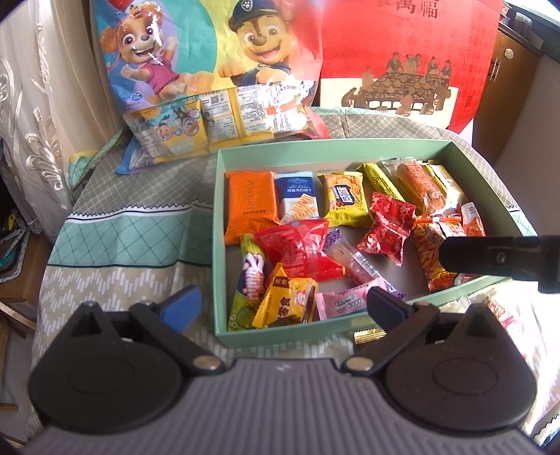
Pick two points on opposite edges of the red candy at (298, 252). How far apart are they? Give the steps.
True size ~ 5.7 cm
Endpoints: (290, 223), (306, 277)
Size in the image = sqrt((306 - 290)**2 + (277 - 223)**2) = 56 px
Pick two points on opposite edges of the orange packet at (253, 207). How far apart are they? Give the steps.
True size ~ 5.8 cm
Endpoints: (228, 207), (277, 207)
Size in the image = 277 - 228 = 49 px
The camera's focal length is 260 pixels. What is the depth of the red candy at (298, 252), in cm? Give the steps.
Distance = focal length * true size / size in the image = 260 * 5.7 / 56 = 26.5 cm
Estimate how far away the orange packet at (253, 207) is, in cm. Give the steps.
Distance = focal length * true size / size in the image = 260 * 5.8 / 49 = 30.8 cm
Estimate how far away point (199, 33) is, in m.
0.302
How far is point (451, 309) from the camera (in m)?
0.242
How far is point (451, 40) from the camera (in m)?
0.361
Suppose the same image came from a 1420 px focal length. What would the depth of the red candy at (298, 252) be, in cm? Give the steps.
Distance = focal length * true size / size in the image = 1420 * 5.7 / 56 = 144.5 cm
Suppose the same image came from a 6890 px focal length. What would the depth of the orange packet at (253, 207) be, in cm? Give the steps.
Distance = focal length * true size / size in the image = 6890 * 5.8 / 49 = 815.6 cm
